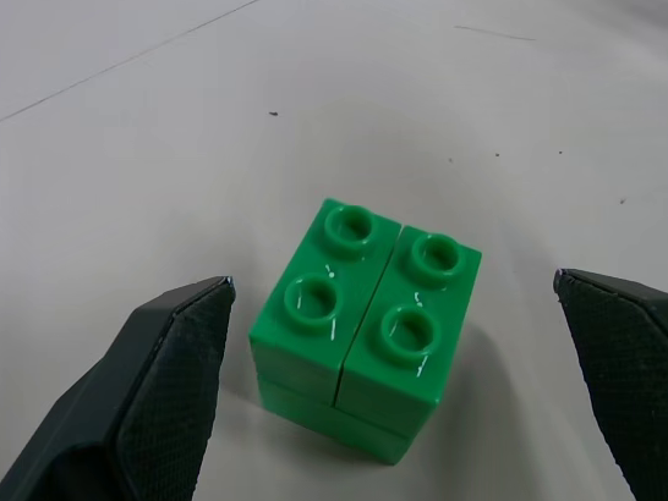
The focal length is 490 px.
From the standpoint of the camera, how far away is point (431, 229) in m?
0.13

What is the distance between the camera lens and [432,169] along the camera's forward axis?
0.15 m

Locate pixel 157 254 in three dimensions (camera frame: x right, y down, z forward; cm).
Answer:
(-4.4, 0.1, 12.4)

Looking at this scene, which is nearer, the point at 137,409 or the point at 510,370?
the point at 137,409

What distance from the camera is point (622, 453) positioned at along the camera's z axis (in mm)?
73

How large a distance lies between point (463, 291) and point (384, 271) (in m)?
0.01

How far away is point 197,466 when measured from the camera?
78 millimetres

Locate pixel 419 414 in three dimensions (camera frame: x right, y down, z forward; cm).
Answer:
(1.4, 2.7, 7.8)

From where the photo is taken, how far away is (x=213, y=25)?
19.1 centimetres

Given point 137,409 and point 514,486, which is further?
point 514,486

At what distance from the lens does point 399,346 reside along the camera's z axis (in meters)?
0.08

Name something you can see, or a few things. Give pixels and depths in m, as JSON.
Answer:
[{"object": "green cube", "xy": [366, 330], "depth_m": 0.081}]

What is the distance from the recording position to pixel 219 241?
128mm

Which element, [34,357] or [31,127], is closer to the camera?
[34,357]

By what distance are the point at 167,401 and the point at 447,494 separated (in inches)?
2.30

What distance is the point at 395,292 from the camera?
0.09 m
